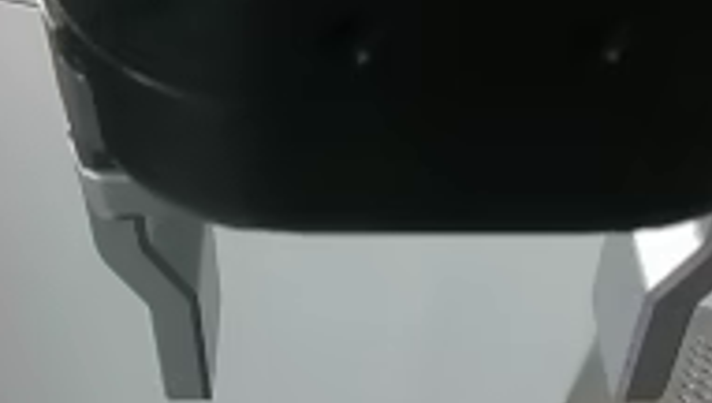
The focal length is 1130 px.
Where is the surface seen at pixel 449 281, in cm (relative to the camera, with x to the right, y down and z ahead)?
(11.4, 9.8, 138.5)

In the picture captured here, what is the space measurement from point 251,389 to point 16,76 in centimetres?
52.4

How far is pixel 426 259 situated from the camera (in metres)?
1.389

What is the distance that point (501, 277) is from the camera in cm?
135.9

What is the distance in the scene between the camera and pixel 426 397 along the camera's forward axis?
144.8 centimetres

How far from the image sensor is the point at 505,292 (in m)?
1.363

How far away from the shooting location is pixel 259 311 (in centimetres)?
149.8

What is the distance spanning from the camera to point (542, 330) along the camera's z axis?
1361 millimetres

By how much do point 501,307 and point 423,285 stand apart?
10.1cm

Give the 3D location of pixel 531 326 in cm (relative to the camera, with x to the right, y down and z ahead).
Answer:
(21.2, 15.1, 136.5)

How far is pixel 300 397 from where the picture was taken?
1517 mm

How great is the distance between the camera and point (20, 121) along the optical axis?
1546 mm

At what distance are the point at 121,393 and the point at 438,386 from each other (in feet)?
1.606

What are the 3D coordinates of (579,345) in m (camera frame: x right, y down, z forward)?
(0.268, 0.172, 1.353)

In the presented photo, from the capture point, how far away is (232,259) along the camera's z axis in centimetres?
148.9
